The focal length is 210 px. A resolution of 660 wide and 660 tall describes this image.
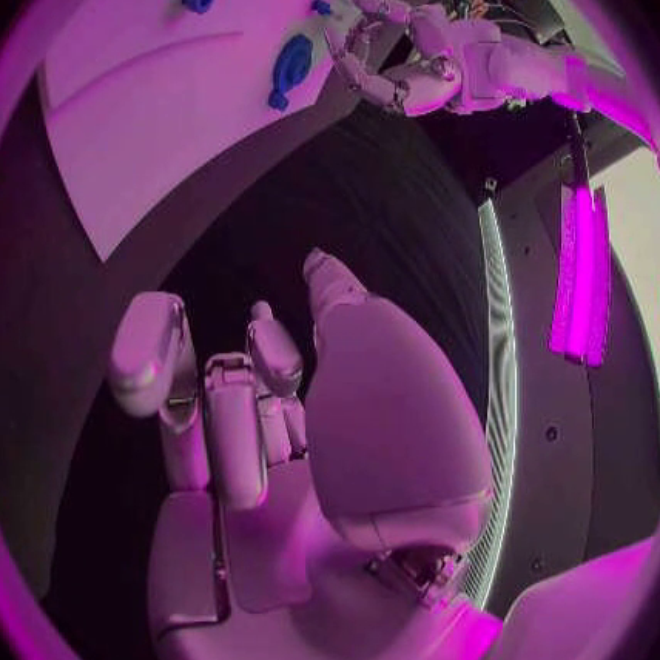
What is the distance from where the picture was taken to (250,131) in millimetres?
209

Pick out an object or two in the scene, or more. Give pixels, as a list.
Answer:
- domed cover [384, 414]

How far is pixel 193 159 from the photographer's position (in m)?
0.149

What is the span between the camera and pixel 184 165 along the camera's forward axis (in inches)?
5.59

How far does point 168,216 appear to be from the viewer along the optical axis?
16.3 centimetres

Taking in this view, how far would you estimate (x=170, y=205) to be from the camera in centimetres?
15.7

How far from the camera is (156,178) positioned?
0.119 meters

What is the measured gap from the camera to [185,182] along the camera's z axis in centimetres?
15.9

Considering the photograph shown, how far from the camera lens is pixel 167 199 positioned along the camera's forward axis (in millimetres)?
148
